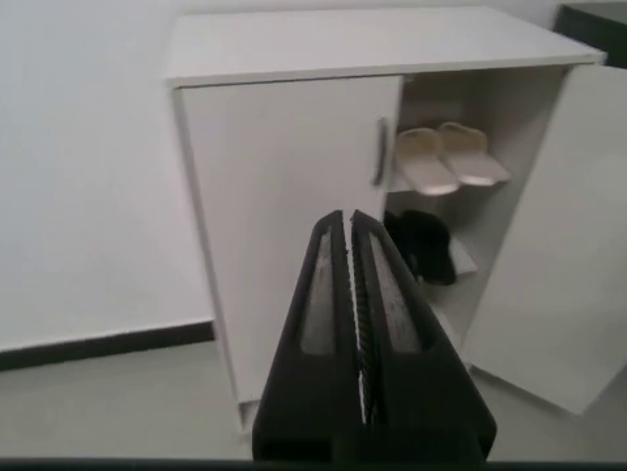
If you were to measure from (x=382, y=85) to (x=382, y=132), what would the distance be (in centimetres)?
4.9

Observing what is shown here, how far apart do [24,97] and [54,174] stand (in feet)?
0.406

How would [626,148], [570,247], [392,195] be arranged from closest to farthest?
[626,148], [570,247], [392,195]

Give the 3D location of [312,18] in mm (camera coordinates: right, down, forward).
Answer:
(-1, -272, 542)

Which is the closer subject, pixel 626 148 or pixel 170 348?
pixel 626 148

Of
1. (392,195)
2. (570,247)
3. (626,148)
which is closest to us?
(626,148)

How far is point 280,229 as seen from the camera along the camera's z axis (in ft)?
1.687

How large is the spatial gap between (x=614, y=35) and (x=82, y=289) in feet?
3.192

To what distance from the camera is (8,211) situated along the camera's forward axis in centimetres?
70.2

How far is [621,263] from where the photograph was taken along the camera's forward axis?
1.859 ft

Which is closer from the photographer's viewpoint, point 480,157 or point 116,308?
point 480,157

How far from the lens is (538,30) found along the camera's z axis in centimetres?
52.7

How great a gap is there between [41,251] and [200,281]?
0.287 meters

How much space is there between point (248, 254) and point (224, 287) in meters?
0.062

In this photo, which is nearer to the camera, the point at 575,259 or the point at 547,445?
the point at 575,259

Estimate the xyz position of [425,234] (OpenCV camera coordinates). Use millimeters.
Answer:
(202, -1, 779)

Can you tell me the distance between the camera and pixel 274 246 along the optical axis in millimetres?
529

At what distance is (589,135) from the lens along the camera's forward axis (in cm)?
50.2

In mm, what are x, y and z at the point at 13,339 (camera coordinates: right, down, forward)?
(-618, 214, 877)

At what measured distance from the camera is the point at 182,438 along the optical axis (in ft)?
2.733

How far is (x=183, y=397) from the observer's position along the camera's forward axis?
0.891 m

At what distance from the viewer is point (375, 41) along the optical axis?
46.6 cm

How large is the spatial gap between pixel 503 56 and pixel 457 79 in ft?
0.991
